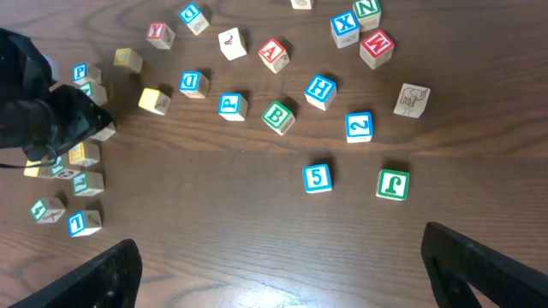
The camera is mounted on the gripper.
- Which direction, as seen by the camera, would carry the pale picture cube @ (413, 97) toward the yellow cube @ (155, 101) rather than away from it: right or left?
- left
- Where should a robot be, left or right of the yellow cube @ (155, 101), to pull it away from the side edge of the picture it's nearest?
- right
- Which gripper side, left or right, should face the pale picture cube @ (413, 97) for a sideways push, as the camera sees it?
- right
